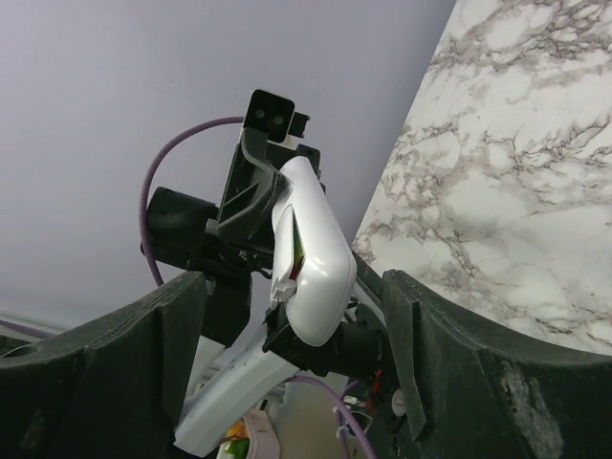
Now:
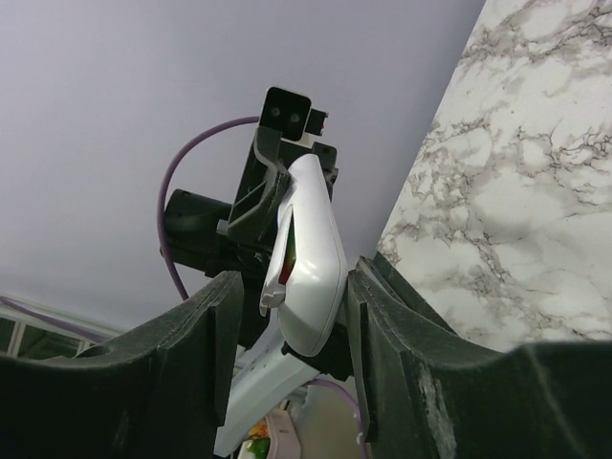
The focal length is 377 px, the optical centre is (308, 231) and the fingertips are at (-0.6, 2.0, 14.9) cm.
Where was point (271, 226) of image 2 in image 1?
[263, 225]
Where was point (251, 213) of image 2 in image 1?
[244, 213]
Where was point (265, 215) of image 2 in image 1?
[259, 215]
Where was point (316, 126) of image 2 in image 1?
[299, 129]
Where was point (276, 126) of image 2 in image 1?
[262, 128]
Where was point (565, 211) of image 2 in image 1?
[528, 210]
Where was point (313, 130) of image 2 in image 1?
[295, 132]
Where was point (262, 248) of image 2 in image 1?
[251, 246]
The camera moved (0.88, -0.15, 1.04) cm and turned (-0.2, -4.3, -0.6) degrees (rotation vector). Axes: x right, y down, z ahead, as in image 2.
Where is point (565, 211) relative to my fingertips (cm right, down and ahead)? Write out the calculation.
Same point in image 1: (528, 210)
Lens distortion: small
With the camera's turn undone = (528, 210) rotated by (0.2, 4.3, 0.6) degrees = (568, 210)
Disparity in x = 568 - 565 = 3 px, too small to triangulate
Depth by eye ≈ 30.1 cm
Right of the camera ≈ 20.8 cm
Down from the camera ≈ -1.6 cm
From the fingertips = (right, down, depth) - fingertips = (20.8, -1.6, 30.1) - (-0.6, 2.0, 14.9) = (21.4, -3.6, 15.2) cm
Between the fingers? no
